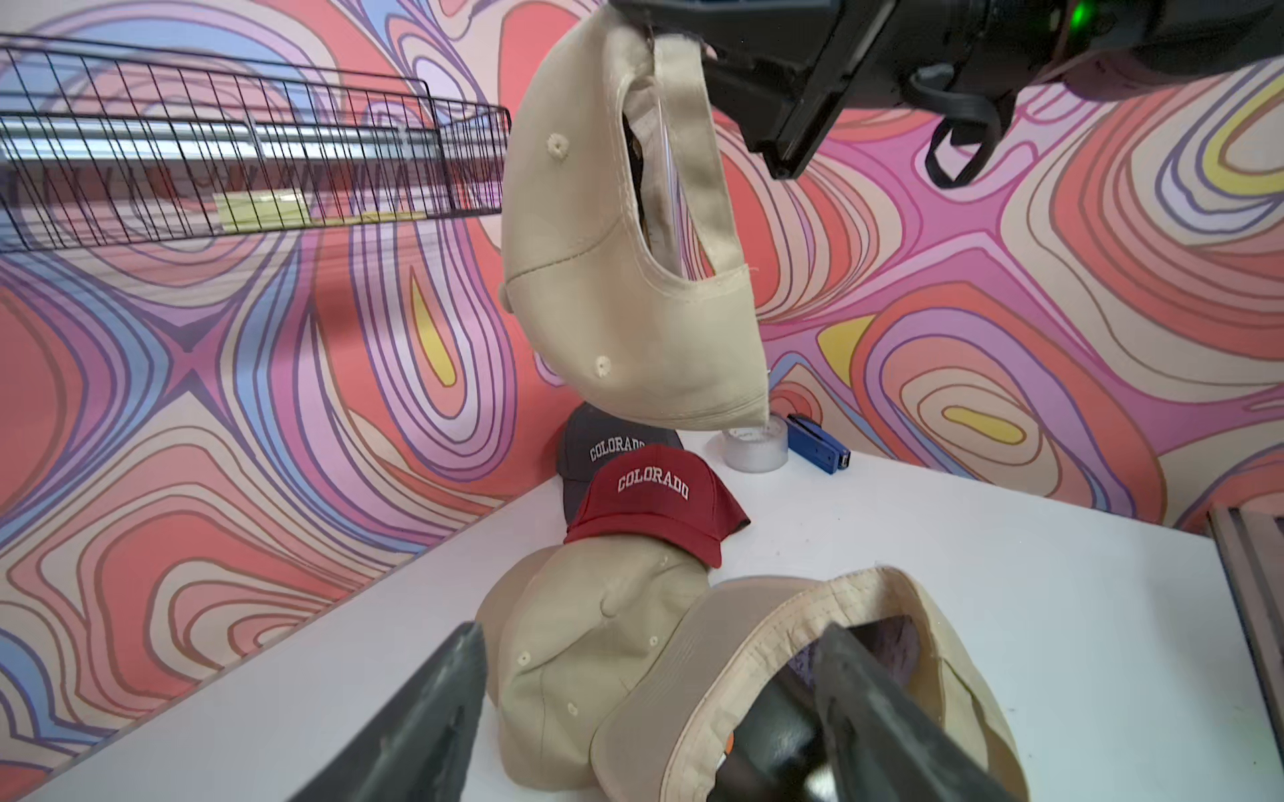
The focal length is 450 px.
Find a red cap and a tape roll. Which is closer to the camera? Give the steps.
Red cap: pixel (657, 494), depth ≈ 48.5 cm
Tape roll: pixel (756, 452), depth ≈ 65.0 cm
Depths: 48.5 < 65.0
Answer: red cap
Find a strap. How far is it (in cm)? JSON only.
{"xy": [679, 73], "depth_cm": 16.4}
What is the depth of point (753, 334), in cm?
18.5
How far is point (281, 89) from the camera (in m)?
0.45
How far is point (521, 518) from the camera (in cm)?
62.3
